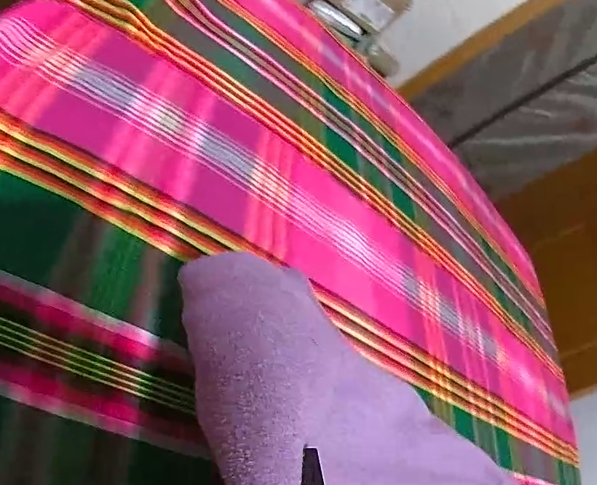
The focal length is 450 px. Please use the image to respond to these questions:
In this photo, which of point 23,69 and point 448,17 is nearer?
point 23,69

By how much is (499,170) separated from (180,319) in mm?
1996

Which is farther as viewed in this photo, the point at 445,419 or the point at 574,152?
the point at 574,152

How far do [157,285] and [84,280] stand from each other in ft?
0.100

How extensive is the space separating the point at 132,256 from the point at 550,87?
188.3cm

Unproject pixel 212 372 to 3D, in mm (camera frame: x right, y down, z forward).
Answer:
(-24, 35, 119)

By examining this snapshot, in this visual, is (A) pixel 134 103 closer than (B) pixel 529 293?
Yes

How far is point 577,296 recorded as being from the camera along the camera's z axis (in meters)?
1.324

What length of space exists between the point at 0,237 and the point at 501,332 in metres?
0.451

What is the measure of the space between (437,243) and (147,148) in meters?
0.289

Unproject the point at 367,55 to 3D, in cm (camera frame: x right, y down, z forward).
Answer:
(17.7, -49.1, 109.1)

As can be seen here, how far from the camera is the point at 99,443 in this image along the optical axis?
12.0 centimetres

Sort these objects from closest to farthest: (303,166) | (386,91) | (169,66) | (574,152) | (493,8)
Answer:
(169,66)
(303,166)
(386,91)
(493,8)
(574,152)

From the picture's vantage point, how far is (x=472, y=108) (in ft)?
5.560

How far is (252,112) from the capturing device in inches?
11.10

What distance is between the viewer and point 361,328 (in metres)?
0.250

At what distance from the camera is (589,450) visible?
1.041 metres

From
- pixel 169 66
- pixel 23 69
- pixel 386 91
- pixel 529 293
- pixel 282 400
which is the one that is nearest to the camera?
pixel 282 400

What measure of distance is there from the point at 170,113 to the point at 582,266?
5.198ft

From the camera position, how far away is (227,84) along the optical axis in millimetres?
280

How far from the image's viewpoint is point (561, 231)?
5.152 ft

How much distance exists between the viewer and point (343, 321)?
0.242m

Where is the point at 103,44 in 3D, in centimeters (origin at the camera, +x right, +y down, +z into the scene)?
(-10.3, -11.6, 21.7)
